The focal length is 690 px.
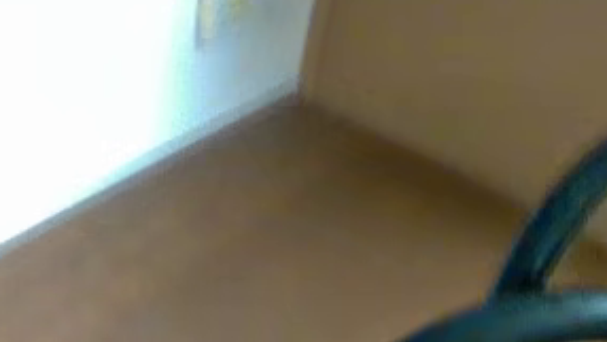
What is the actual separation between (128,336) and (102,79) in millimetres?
254

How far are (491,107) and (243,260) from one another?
1.252 ft

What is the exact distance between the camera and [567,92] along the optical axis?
812 mm

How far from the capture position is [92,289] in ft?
2.056

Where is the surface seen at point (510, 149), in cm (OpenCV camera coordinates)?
(26.1, -2.5, 87.5)

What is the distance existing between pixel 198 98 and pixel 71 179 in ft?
0.640

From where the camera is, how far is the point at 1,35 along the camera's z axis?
567mm

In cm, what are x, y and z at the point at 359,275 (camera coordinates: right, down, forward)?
(5.9, 10.9, 71.2)

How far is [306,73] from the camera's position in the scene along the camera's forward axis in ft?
3.366

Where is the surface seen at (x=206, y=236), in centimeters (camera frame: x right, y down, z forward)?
(-10.1, 7.0, 72.1)

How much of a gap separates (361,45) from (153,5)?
1.121 feet

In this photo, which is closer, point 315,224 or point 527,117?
point 315,224

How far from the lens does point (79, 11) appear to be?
0.625 metres

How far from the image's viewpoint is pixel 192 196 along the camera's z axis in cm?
77.3

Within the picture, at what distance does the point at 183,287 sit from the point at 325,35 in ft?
1.550

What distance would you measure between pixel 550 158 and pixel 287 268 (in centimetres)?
36.8

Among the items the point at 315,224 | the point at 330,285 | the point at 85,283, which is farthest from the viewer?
the point at 315,224

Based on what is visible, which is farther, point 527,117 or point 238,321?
point 527,117

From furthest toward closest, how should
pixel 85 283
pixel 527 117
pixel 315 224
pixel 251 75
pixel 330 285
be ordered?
pixel 251 75
pixel 527 117
pixel 315 224
pixel 330 285
pixel 85 283

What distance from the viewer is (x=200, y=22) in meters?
0.771

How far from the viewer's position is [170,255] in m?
0.685

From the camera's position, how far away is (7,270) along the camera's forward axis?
0.628m

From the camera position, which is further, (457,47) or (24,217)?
(457,47)
